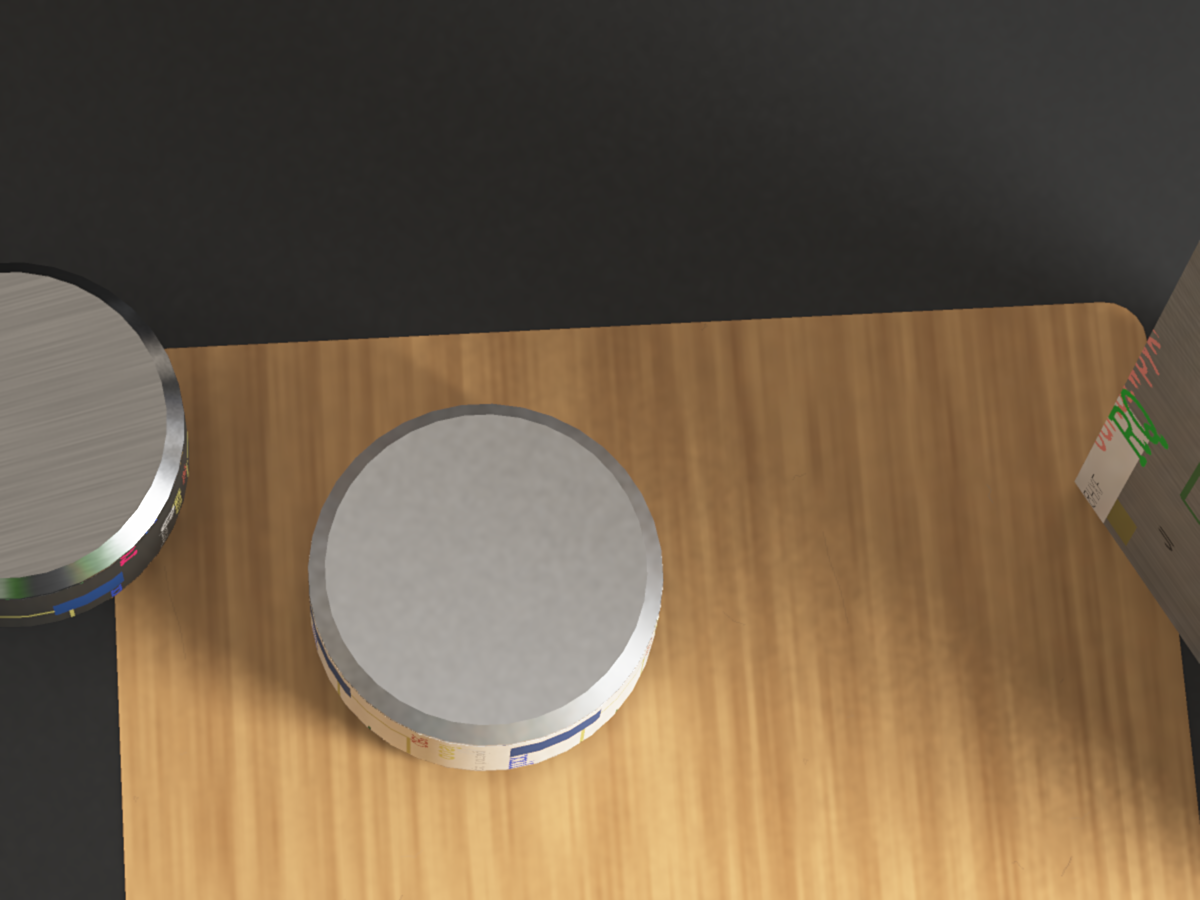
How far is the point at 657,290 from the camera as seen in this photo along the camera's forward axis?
1.10 m

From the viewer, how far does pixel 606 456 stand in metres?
1.05

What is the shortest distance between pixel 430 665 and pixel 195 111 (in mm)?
169

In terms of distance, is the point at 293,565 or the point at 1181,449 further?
the point at 293,565

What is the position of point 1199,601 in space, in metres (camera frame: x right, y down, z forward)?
(0.144, 0.037, 1.052)

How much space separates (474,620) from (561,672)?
2.4 centimetres

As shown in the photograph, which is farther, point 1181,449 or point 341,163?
point 341,163

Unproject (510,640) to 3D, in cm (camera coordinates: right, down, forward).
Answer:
(-2.1, 4.5, 103.7)

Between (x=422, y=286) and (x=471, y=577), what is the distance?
0.306 ft

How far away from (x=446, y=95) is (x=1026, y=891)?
0.820ft

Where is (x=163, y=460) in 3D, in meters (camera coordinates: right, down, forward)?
(-0.105, 0.003, 1.047)

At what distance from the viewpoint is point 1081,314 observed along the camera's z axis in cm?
110.5

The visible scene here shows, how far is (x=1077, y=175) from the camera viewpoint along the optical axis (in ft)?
3.66

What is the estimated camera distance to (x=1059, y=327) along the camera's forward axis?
1104mm

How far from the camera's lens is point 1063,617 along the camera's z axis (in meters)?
1.08

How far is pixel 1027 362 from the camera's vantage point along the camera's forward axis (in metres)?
1.10

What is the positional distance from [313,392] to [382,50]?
9.4cm

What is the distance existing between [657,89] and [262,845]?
0.22 meters

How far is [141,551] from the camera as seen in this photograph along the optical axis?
1.05m

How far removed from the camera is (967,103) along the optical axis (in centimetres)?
112.1
